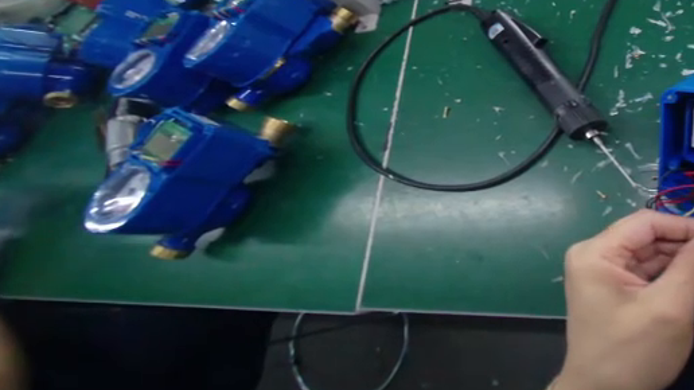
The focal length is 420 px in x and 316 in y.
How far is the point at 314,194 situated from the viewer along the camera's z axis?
0.49 metres

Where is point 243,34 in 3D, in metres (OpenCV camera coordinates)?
(-0.107, -0.215, 0.479)

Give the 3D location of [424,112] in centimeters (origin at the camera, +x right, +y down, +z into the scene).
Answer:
(6.4, -10.2, 42.4)

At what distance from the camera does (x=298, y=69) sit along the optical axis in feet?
1.70

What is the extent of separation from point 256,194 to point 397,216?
0.19 m

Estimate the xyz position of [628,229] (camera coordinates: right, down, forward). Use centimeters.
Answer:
(12.9, 3.0, 18.9)

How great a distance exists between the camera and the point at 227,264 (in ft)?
1.78

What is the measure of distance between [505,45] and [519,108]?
77 mm

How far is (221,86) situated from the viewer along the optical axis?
631 millimetres

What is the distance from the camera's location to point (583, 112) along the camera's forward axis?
278 mm

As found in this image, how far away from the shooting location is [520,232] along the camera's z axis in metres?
0.33

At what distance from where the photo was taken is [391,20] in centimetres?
49.1

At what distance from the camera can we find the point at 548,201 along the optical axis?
0.32m

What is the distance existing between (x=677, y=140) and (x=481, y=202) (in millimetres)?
187

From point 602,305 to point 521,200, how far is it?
160 mm

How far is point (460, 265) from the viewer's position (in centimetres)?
36.1
